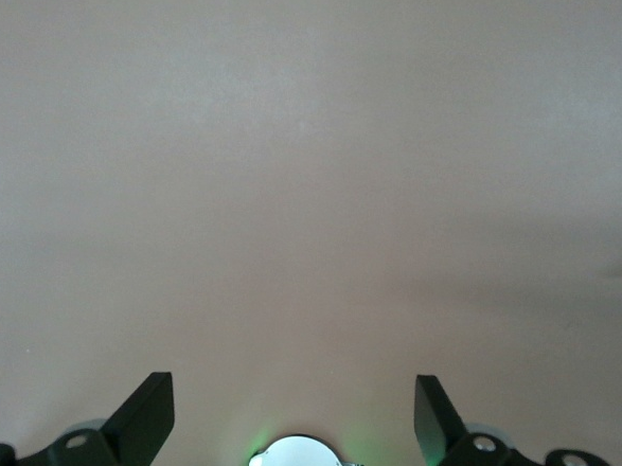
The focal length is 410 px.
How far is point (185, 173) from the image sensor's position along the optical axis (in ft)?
2.043

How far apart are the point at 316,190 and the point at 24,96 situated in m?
0.475

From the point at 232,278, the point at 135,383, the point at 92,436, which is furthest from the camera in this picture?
the point at 135,383

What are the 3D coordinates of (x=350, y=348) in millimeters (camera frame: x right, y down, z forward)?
(61, 180, 632)

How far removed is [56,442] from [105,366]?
0.704m

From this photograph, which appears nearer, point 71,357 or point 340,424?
point 340,424

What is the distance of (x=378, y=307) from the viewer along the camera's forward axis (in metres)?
0.611

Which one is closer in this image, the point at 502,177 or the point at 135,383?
the point at 502,177

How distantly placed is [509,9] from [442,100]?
13.0cm

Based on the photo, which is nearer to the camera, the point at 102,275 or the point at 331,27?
the point at 331,27

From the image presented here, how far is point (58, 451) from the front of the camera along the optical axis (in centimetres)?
10.1

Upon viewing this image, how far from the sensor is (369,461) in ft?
2.178

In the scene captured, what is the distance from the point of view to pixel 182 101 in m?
0.602

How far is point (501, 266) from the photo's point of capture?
0.569m

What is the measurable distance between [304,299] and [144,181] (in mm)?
305

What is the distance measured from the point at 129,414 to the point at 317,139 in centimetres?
50.1

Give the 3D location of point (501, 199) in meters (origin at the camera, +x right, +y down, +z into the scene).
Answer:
(0.259, -0.045, 0.552)

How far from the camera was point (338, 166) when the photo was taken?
0.582 m

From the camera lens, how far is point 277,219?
2.008 ft

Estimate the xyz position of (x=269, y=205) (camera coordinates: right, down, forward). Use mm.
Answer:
(-61, -39, 610)

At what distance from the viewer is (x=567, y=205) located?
53.9 centimetres

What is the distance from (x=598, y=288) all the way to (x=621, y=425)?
8.51 inches

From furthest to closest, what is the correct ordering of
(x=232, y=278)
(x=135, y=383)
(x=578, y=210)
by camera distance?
(x=135, y=383)
(x=232, y=278)
(x=578, y=210)
